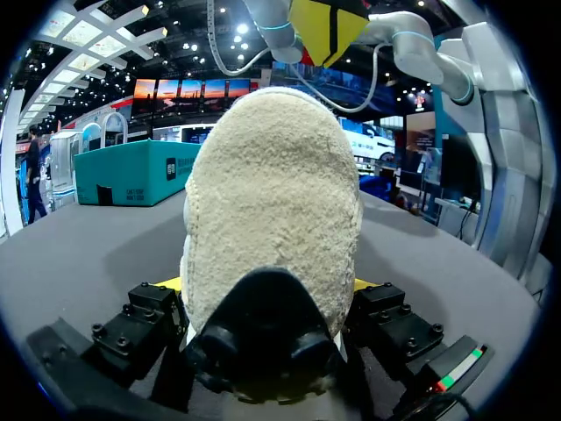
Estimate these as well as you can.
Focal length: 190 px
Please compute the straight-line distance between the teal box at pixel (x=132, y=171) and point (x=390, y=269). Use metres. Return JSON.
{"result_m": 0.467}
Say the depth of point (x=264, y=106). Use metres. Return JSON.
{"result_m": 0.067}
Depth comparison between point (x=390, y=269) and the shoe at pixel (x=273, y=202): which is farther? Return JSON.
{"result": "point (x=390, y=269)"}
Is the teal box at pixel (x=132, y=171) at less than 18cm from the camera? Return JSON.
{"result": false}
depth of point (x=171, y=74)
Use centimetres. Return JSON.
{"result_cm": 375.0}
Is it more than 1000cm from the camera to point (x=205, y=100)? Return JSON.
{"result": false}
